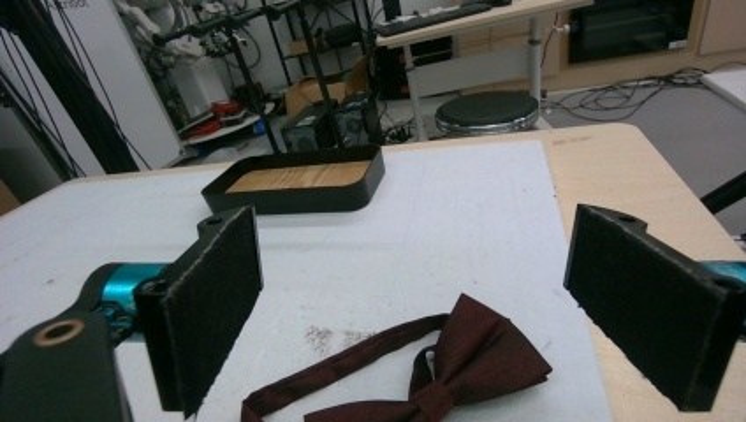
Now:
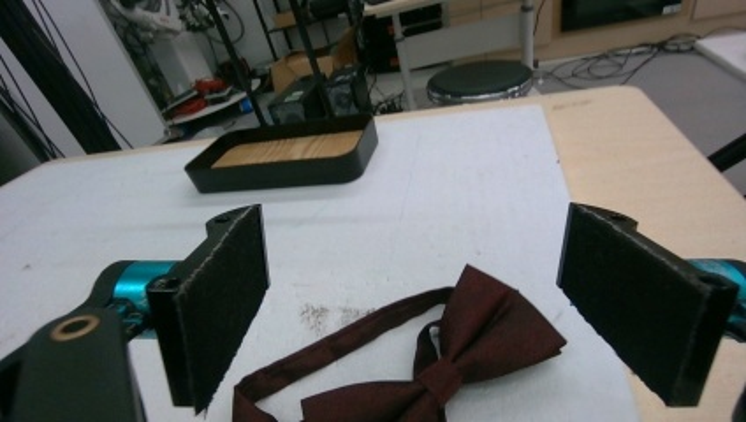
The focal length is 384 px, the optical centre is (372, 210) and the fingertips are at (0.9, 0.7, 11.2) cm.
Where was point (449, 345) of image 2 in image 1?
[442, 369]
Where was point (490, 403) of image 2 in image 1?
out of view
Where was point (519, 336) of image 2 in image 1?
[508, 363]
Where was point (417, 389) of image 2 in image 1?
[411, 408]
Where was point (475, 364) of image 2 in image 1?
[466, 387]
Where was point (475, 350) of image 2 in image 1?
[467, 374]
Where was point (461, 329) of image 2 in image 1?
[454, 354]
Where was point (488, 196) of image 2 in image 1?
[487, 227]
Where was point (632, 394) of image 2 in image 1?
[613, 420]
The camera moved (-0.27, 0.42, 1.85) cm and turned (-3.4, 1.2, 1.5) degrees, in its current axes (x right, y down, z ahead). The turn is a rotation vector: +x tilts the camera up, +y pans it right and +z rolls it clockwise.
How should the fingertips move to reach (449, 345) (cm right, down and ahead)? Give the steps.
Same point in image 1: (442, 369)
Lens distortion: small
Corrected for the turn = (442, 369) rotated by (3.4, -1.2, -1.5) degrees = (436, 341)
Parallax in x = 436 - 449 = -13 px
Pixels from centre = 436 - 372 = 64 px
Depth = (focal length × move right - pixels from centre × move ahead) / parallax = (384 × (-0.27) - 64 × 1.85) / (-13) = (-103.68 - 118.4) / (-13) = -222.08 / (-13) = 17.1 cm
Right of the camera = (x - centre x) × depth / focal length = (449 - 372) × 17.1 / 384 = 3.4 cm
Down from the camera = (y - centre y) × depth / focal length = (345 - 210) × 17.1 / 384 = 6.0 cm
Offset = (right, down, depth) - fingertips = (3.4, 6.0, 17.1) - (0.9, 0.7, 11.2) = (2.5, 5.3, 5.9) cm
Between the fingers? no
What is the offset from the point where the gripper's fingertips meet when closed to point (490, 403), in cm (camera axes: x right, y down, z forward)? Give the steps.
Same point in image 1: out of view, so can't triangulate
Estimated depth ≈ 17.2 cm
Right of the camera = (x - centre x) × depth / focal length = (490 - 372) × 17.2 / 384 = 5.3 cm
Down from the camera = (y - centre y) × depth / focal length = (403 - 210) × 17.2 / 384 = 8.6 cm
Offset = (right, down, depth) - fingertips = (5.3, 8.6, 17.2) - (0.9, 0.7, 11.2) = (4.4, 7.9, 6.0) cm
Between the fingers? no
